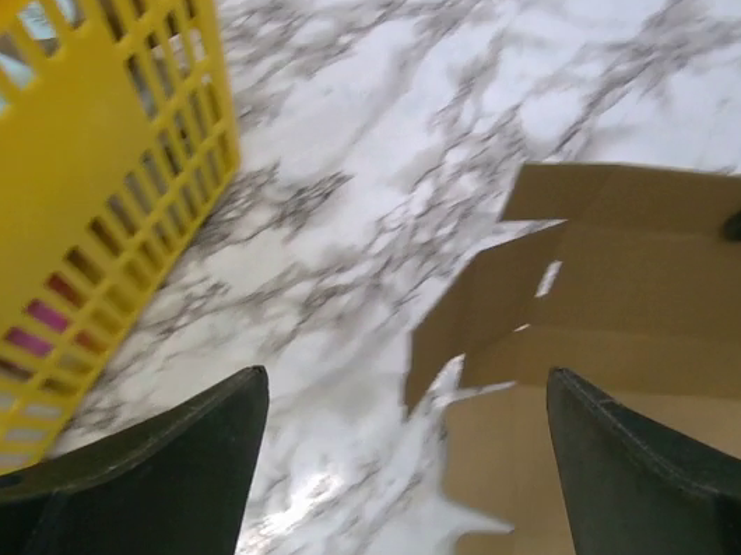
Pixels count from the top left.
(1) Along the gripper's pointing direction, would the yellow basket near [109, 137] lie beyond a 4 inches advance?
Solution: yes
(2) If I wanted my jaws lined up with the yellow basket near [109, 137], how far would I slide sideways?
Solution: Looks like 14.1 centimeters to the left.
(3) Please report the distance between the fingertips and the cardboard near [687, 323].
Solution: About 22.2 centimeters from the cardboard near [687, 323].
